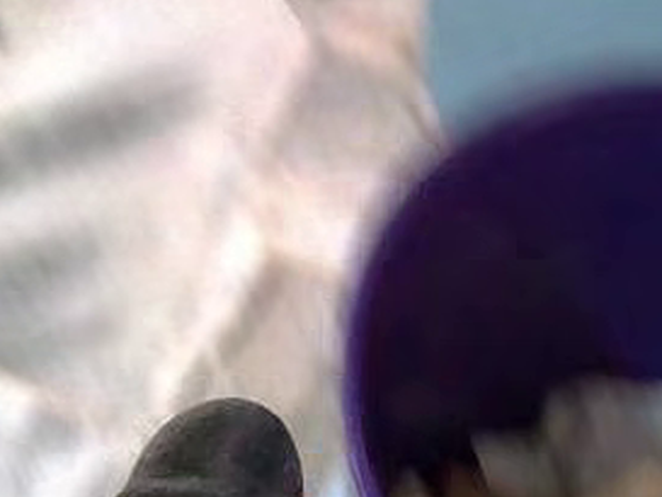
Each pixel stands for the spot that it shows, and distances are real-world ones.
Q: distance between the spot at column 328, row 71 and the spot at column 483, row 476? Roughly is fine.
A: Roughly 81 cm.
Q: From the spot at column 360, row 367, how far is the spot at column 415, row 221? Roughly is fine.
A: It's about 7 cm.
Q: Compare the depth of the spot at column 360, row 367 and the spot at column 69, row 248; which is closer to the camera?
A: Closer: the spot at column 360, row 367
